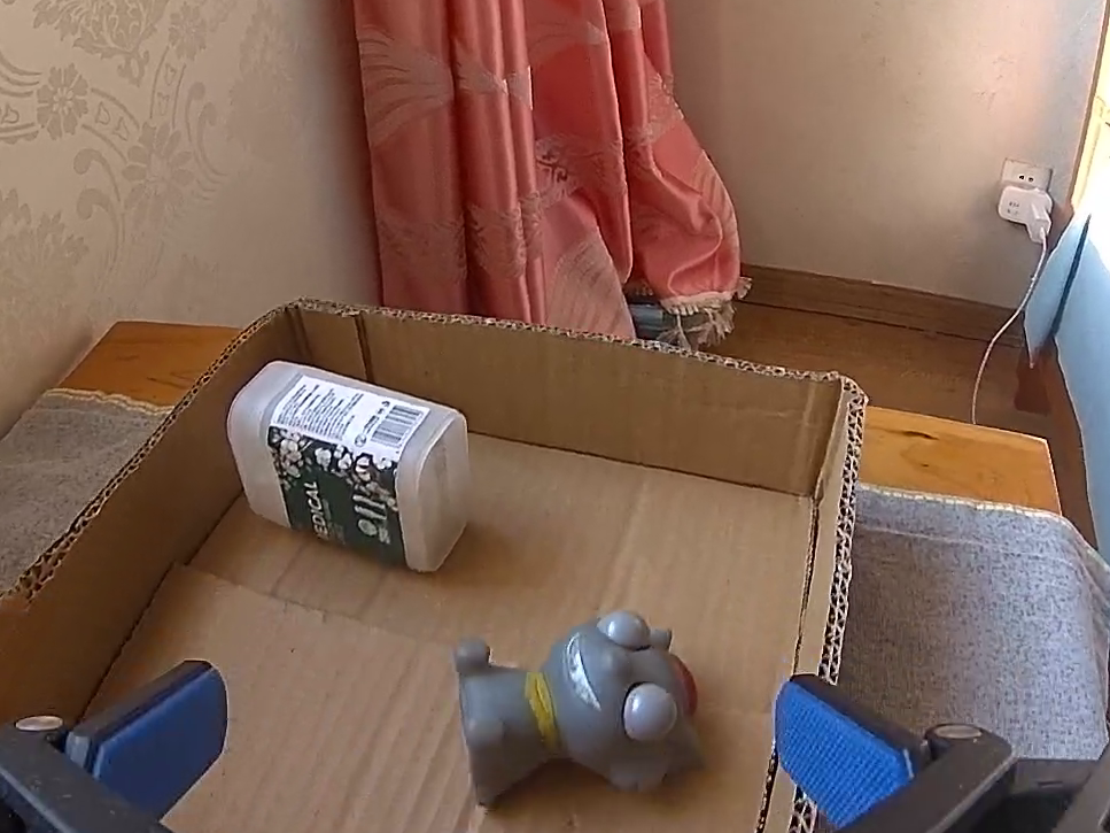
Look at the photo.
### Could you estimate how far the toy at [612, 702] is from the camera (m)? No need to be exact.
About 0.23 metres from the camera.

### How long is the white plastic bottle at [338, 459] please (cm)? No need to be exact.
It measures roughly 10 centimetres.

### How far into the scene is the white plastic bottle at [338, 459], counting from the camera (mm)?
About 297 millimetres.

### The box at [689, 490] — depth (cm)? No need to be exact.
I'd estimate 36 centimetres.

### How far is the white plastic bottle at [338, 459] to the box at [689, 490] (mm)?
Straight line: 150 millimetres.

